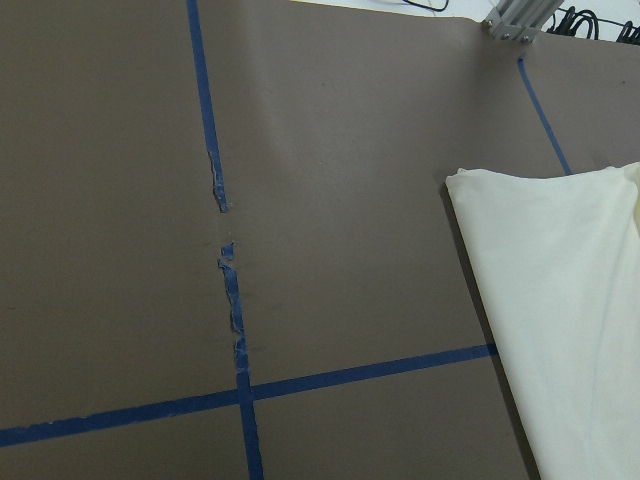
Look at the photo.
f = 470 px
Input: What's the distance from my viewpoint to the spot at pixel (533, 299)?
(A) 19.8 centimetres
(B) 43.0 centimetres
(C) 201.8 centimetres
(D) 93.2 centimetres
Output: (B) 43.0 centimetres
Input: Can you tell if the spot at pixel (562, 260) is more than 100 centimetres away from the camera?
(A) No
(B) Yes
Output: (A) No
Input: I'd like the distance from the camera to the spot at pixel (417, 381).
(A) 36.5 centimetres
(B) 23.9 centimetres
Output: (A) 36.5 centimetres
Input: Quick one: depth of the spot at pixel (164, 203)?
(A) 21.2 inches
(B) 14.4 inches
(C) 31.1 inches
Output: (B) 14.4 inches
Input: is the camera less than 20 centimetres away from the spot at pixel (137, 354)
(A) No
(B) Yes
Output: (A) No
